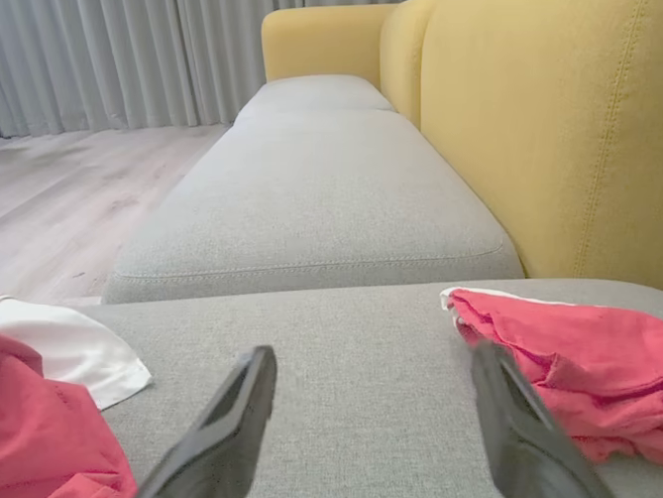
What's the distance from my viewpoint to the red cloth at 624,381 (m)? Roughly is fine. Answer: 0.24
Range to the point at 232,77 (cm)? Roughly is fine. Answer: 362
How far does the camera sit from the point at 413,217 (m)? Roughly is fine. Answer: 0.67
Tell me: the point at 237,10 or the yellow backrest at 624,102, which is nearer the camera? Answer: yellow backrest at 624,102
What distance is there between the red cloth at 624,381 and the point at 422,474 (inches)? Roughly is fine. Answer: 5
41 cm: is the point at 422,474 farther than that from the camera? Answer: no
